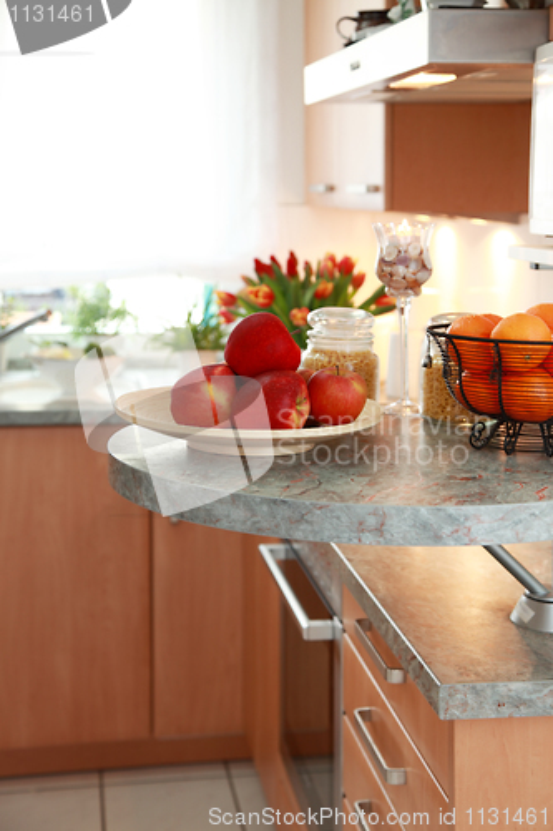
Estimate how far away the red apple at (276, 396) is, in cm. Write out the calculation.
Edges: (236, 415), (309, 415)
True size ≈ 8.0 cm
Size in the image = 309 - 236 = 73 px
Focal length ≈ 930 px
Distance from the camera = focal length · true size / size in the image = 930 · 8.0 / 73 = 101.9 cm
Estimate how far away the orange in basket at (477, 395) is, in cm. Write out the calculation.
Edges: (454, 393), (498, 393)
True size ≈ 4.9 cm
Size in the image = 498 - 454 = 44 px
Distance from the camera = focal length · true size / size in the image = 930 · 4.9 / 44 = 103.6 cm
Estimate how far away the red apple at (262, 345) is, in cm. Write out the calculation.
Edges: (224, 350), (300, 350)
True size ≈ 8.8 cm
Size in the image = 300 - 224 = 76 px
Distance from the camera = focal length · true size / size in the image = 930 · 8.8 / 76 = 107.7 cm
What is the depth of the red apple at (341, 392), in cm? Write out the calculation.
Edges: (309, 395), (367, 395)
True size ≈ 6.7 cm
Size in the image = 367 - 309 = 58 px
Distance from the camera = focal length · true size / size in the image = 930 · 6.7 / 58 = 107.4 cm
